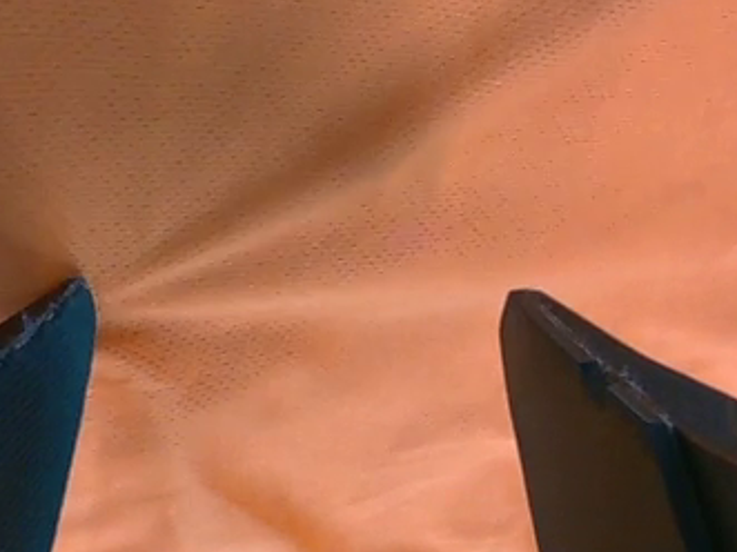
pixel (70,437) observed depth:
13 cm
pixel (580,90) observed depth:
18 cm
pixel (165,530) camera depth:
21 cm
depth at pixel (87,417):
17 cm
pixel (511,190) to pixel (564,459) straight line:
8 cm
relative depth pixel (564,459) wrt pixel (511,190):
-7 cm
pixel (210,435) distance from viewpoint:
19 cm
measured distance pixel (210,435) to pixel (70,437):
6 cm
